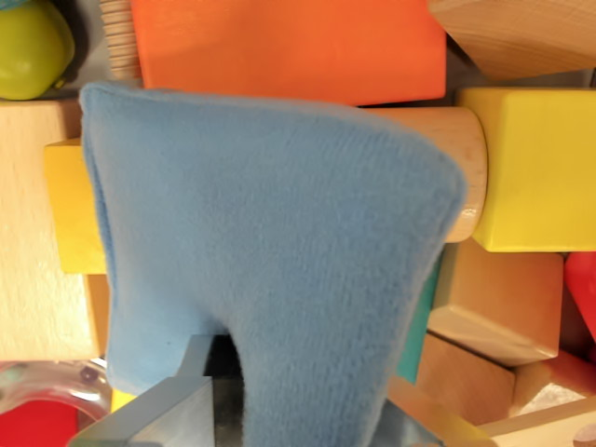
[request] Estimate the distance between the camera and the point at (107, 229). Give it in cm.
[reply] 13 centimeters.
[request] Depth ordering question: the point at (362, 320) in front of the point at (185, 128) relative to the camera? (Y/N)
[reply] Y.
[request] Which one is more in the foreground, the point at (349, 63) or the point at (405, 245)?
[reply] The point at (405, 245).
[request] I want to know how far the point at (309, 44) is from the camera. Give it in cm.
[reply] 14 centimeters.
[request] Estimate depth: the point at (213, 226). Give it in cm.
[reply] 10 centimeters.
